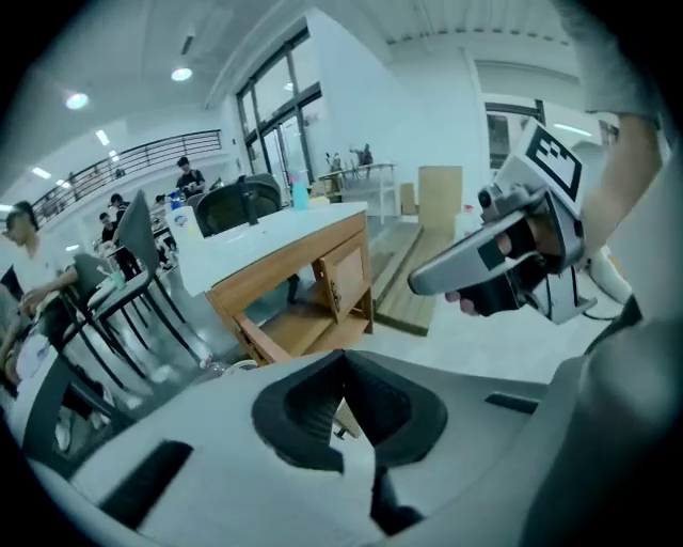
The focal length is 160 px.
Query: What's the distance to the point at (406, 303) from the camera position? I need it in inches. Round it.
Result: approximately 40 inches
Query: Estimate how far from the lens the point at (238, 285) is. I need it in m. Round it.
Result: approximately 0.27 meters
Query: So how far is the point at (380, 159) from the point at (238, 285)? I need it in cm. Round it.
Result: approximately 270 centimeters
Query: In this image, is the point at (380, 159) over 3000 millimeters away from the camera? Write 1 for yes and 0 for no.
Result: 0
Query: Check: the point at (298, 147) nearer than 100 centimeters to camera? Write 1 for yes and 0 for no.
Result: 0
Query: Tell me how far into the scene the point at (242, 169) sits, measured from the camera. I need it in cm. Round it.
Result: approximately 417 centimeters
